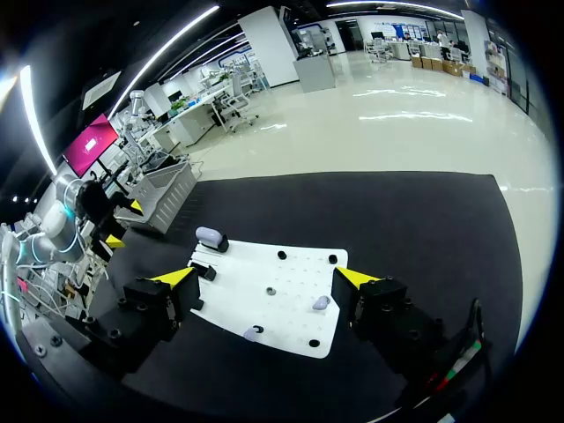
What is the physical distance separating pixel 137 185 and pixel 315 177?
0.694 m

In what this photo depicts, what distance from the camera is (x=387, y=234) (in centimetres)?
24.7

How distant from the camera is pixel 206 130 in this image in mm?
3685

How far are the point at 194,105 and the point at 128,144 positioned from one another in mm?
1535

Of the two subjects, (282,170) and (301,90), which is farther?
(301,90)

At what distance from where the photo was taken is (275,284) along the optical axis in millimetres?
261

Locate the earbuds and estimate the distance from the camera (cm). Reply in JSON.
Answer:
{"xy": [322, 302], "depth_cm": 20.9}

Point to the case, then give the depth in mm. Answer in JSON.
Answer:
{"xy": [210, 234], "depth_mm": 305}

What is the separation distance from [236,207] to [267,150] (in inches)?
73.39

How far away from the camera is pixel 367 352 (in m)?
0.152

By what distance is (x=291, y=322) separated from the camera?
0.215 m

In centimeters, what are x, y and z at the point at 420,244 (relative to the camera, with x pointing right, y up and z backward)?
(22.5, -5.8, -21.0)

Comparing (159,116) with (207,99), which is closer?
(207,99)

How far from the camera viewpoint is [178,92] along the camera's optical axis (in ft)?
14.026

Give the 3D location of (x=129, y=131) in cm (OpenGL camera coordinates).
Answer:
(-206.3, 108.2, -198.0)

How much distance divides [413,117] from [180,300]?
2.622 metres

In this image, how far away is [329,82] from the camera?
2.941 m

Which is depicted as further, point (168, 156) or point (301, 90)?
point (301, 90)

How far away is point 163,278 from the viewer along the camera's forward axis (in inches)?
3.16
